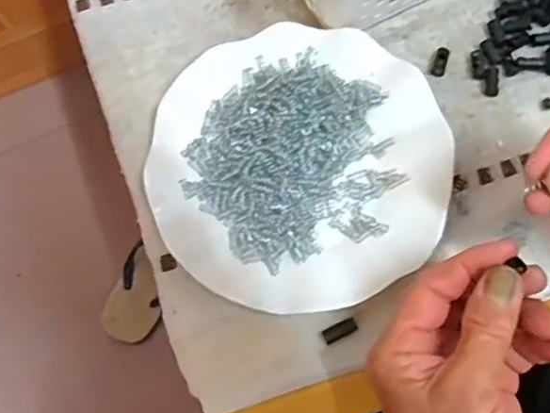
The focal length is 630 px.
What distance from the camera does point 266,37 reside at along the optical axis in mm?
418

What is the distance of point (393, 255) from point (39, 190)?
0.69 metres

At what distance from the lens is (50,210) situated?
0.93 meters

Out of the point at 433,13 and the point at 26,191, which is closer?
the point at 433,13

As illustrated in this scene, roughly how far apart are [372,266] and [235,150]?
0.11m

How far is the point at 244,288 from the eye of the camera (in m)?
0.37

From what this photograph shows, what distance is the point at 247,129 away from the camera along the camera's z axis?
40.2 centimetres

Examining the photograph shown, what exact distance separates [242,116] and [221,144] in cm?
2.2

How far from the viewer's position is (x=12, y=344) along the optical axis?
90.7cm

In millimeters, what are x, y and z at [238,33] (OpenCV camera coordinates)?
(-24, -120, 444)

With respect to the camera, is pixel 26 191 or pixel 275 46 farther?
pixel 26 191

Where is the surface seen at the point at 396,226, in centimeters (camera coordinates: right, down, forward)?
(7.4, 1.2, 37.8)

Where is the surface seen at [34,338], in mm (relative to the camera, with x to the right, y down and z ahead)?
(-336, 187, 910)

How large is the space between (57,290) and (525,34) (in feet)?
2.39

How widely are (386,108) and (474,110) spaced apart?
60mm

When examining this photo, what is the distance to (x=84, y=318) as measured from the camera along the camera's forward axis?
905 millimetres

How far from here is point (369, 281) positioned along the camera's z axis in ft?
1.21

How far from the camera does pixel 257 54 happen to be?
16.49 inches

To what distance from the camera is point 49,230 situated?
3.044 ft

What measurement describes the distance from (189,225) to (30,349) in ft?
2.04
